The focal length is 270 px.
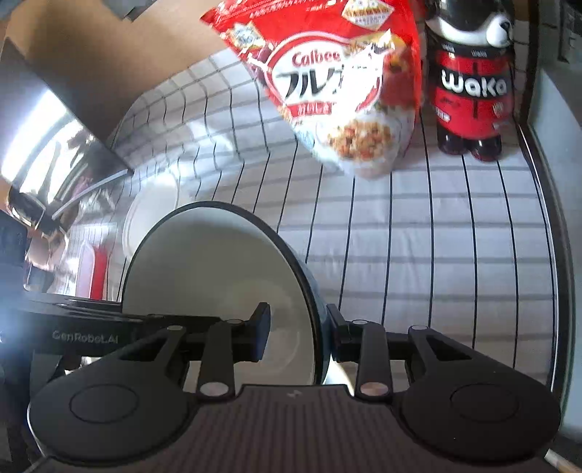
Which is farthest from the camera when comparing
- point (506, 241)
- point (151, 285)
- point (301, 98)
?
point (301, 98)

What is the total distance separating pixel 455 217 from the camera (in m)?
0.260

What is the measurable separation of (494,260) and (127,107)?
26.72 inches

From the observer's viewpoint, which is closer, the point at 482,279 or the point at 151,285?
the point at 151,285

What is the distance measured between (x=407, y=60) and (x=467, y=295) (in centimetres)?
22.7

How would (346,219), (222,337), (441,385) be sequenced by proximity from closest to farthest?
(441,385) < (222,337) < (346,219)

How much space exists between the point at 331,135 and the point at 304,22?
13.3cm

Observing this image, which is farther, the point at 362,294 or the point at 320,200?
the point at 320,200

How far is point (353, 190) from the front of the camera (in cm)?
33.2

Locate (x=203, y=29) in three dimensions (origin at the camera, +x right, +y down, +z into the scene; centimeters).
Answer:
(-13.2, -31.7, 28.9)

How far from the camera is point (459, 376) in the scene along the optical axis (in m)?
0.053

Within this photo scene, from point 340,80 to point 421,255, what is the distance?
19.7 cm

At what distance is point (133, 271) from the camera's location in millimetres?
145

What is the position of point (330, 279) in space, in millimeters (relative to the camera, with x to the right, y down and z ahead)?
(41, 37, 297)

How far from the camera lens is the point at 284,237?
0.347 meters

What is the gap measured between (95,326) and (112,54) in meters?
0.510

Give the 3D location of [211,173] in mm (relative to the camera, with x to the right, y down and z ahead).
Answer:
(-145, -129, 458)

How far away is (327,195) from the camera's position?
0.344 metres

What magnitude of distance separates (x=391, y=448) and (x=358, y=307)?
0.790 feet

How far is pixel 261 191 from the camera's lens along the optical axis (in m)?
0.400

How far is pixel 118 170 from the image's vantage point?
0.451 metres

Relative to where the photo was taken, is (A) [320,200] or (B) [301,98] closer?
(B) [301,98]

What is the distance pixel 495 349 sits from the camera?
0.624ft
